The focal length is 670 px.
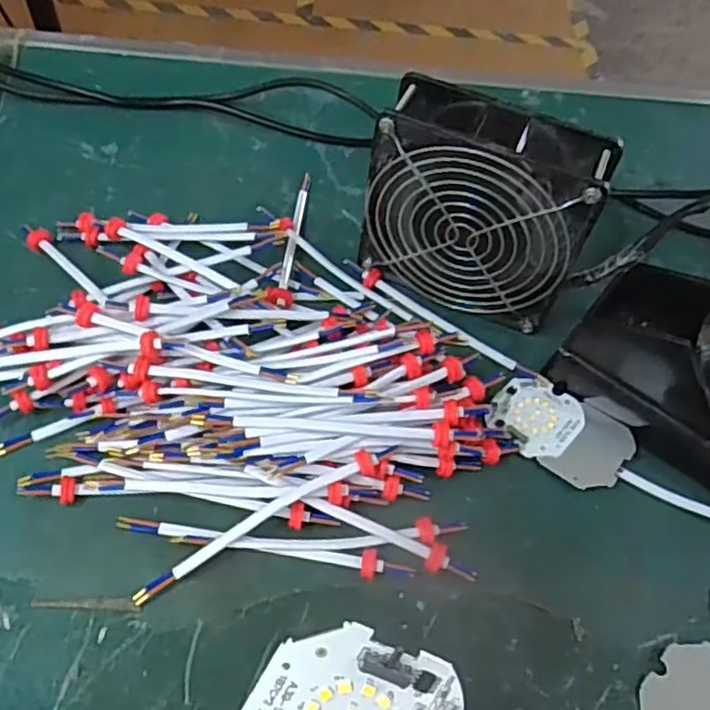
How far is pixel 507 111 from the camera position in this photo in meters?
0.340

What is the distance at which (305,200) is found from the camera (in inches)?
17.95

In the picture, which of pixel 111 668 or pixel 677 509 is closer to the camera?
pixel 111 668

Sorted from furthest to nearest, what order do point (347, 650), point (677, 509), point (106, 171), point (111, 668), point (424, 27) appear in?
1. point (424, 27)
2. point (106, 171)
3. point (677, 509)
4. point (111, 668)
5. point (347, 650)

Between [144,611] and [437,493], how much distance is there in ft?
0.498

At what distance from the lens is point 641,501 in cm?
34.9

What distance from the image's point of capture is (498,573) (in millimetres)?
328

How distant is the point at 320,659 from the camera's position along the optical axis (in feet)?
0.510

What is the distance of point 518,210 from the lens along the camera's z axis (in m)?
0.341

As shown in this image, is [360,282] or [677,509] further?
[360,282]

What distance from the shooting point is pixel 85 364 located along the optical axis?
351mm

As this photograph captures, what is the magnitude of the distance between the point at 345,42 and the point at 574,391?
1.695 meters

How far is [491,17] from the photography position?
1.925m

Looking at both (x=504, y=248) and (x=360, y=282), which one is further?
(x=360, y=282)

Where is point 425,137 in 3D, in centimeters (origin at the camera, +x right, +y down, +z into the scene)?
(3.5, -10.9, 33.6)

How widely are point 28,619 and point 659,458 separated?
321mm

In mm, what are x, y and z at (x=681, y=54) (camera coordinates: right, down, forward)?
(989, -911, 2036)

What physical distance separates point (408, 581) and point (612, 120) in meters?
0.407

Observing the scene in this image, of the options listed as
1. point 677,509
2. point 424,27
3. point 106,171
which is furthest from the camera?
point 424,27

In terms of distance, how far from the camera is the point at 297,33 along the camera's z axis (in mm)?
1850

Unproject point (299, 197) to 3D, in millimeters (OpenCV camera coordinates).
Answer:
(-37, -107, 455)

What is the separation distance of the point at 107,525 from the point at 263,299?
145 mm

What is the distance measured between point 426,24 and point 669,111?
155.3cm
